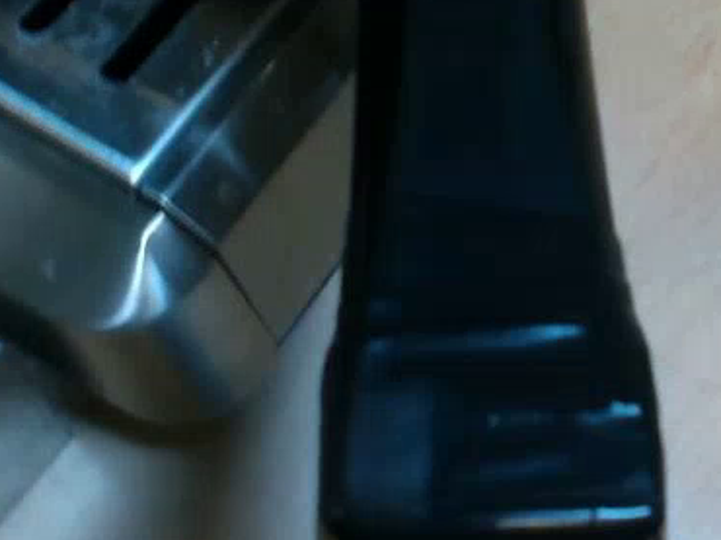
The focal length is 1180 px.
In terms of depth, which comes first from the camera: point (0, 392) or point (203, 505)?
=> Point (0, 392) is closer to the camera.
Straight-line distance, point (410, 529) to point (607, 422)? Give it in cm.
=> 1.8 cm
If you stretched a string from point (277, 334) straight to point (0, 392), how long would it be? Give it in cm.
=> I'd say 5.0 cm.
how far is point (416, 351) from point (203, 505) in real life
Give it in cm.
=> Close to 13.9 cm.
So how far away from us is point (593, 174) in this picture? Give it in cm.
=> Approximately 10.3 cm.
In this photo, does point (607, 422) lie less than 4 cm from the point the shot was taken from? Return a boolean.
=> False
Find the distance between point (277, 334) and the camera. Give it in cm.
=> 21.8 cm, roughly.
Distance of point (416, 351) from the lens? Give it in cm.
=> I'd say 9.3 cm.
